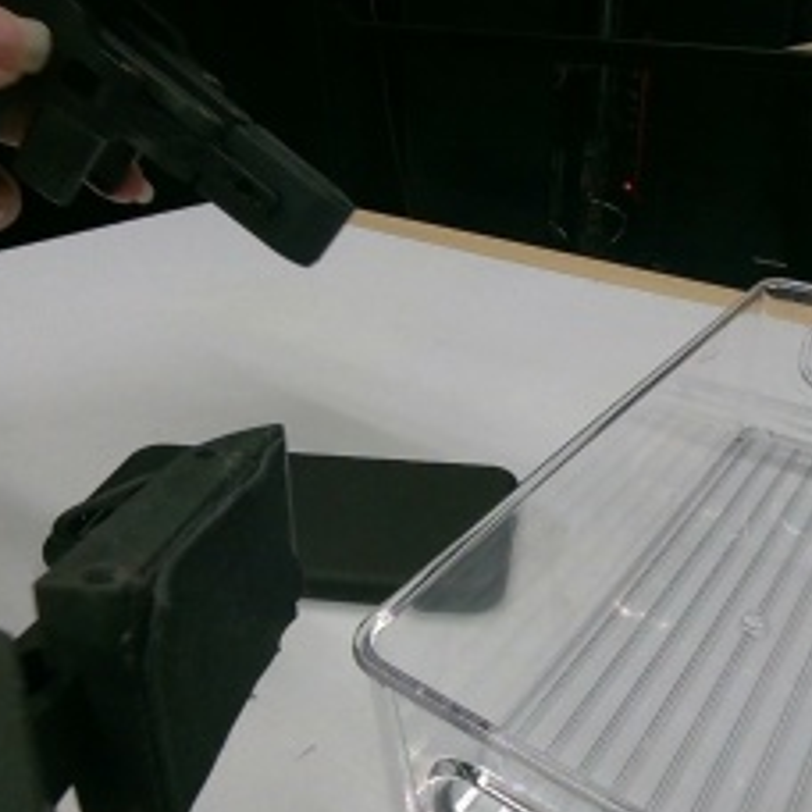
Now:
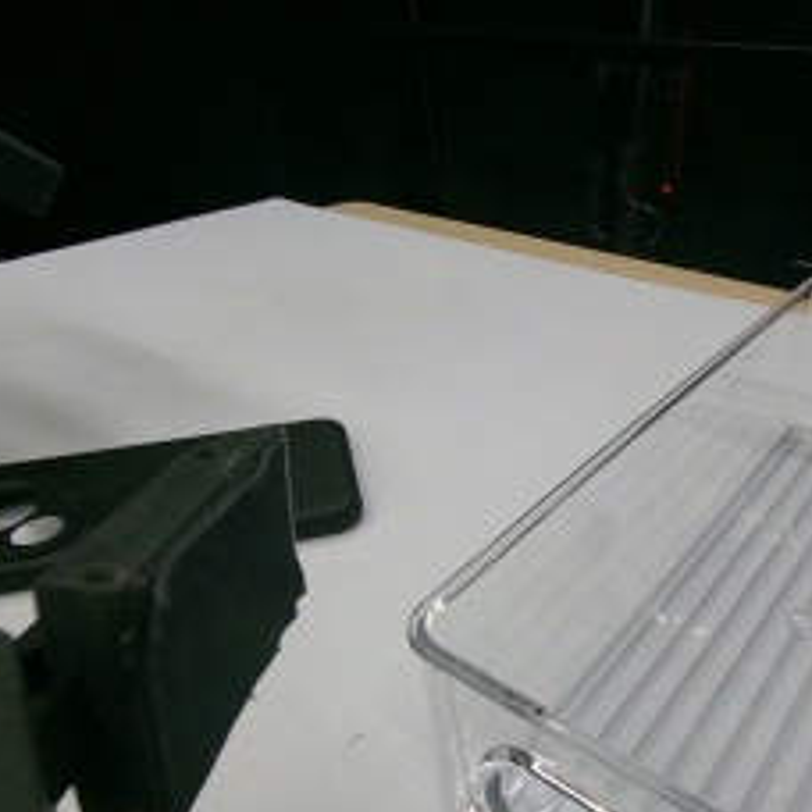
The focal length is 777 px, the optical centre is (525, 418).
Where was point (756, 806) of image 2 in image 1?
[706, 810]
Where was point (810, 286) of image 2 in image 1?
[761, 289]
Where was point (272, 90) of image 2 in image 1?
[228, 86]
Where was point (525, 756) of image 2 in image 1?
[472, 771]
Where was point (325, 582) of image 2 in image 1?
hidden
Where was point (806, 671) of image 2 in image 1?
[758, 672]
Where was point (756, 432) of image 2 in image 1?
[710, 434]
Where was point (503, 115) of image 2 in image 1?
[464, 113]
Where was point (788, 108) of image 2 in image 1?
[747, 108]
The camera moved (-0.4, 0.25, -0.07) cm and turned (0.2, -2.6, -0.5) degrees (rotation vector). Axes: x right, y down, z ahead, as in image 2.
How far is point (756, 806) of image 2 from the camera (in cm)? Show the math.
Same point in image 1: (706, 810)
Lens distortion: small
Without the rotation = (706, 810) rotated by (-0.2, 2.6, 0.5) degrees = (740, 820)
Disparity in x = 740 - 756 = -16 px
Pixels from centre = 740 - 525 = 215 px
Depth = (focal length · move right - pixels from centre · move ahead) / disparity = (777 · (-0.4) - 215 · (-0.07)) / (-16) = (-310.8 - (-15.05)) / (-16) = -295.75 / (-16) = 18.5 cm
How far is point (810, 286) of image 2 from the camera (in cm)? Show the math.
Same point in image 1: (761, 289)
Lens distortion: small
Without the rotation = (761, 289) rotated by (-0.2, 2.6, 0.5) degrees = (801, 292)
Disparity in x = 801 - 810 = -9 px, too small to triangulate
Depth by eye ≈ 31.5 cm
